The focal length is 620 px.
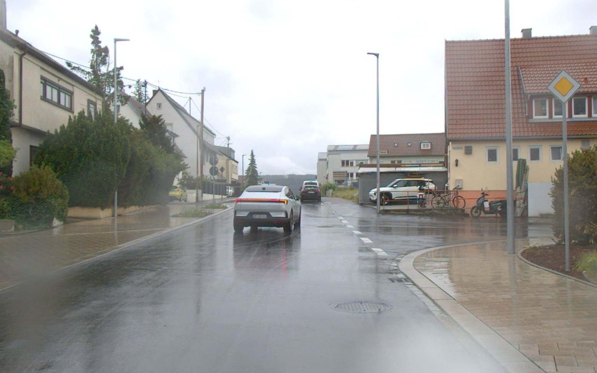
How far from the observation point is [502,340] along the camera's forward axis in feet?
20.3

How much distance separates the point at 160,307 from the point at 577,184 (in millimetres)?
10189

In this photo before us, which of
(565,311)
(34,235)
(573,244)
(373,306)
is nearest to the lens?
(565,311)

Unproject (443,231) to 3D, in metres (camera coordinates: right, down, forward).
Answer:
(7.37, 2.18, 31.41)

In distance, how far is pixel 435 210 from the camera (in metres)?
31.3

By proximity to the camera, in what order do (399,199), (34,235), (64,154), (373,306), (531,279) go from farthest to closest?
(399,199) > (64,154) > (34,235) > (531,279) > (373,306)

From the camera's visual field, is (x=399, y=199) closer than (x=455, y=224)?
No

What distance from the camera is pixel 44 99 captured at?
97.7 ft

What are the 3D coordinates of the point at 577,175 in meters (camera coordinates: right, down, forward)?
(6.39, -0.24, 14.02)

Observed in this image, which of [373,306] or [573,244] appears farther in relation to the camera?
[573,244]

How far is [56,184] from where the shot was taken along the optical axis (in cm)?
2282

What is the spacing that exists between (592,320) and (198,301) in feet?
16.0

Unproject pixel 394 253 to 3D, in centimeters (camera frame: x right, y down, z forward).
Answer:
(227, 152, 1463)

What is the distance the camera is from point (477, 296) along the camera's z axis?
27.7ft

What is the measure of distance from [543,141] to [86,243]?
22.6m

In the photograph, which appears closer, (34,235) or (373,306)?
(373,306)

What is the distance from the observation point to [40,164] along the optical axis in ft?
89.6

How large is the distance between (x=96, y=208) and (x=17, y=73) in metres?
6.25

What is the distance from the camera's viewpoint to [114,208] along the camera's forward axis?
2940cm

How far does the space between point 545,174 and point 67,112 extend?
81.0 feet

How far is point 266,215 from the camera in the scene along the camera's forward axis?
66.6 ft

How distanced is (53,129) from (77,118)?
11.5 feet

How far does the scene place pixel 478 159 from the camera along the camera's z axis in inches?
1265
